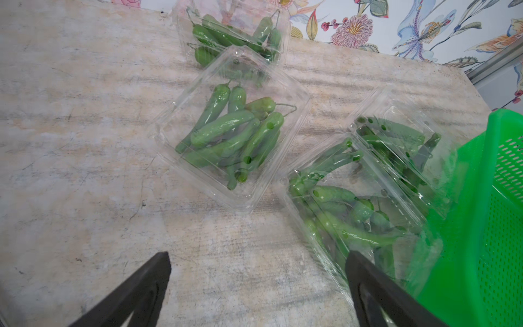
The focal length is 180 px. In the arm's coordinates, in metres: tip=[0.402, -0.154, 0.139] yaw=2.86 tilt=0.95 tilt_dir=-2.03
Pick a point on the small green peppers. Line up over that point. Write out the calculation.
Small green peppers: pixel (221, 133)
Where the gripper would land: (231, 259)
Error right in the image ≈ -0.025 m
Error up in the image ≈ 0.126 m
Image right, in the arm's axes = (cos(yaw), sin(yaw)) = (cos(2.86), sin(2.86)) = (-0.961, 0.278)
Image up, in the arm's axes = (-sin(yaw), cos(yaw)) = (-0.278, -0.961)
Move = error right × image right + error up × image up = -0.025 × (-0.961, 0.278) + 0.126 × (-0.278, -0.961) = (-0.011, -0.128) m
New position = tip + move = (0.402, -0.154) + (-0.011, -0.128) = (0.391, -0.282) m
Length of the move = √((-0.011)² + (-0.128)²) = 0.128 m
Lined up to begin with (within 0.02 m)? 0.128 ≥ 0.02, so no
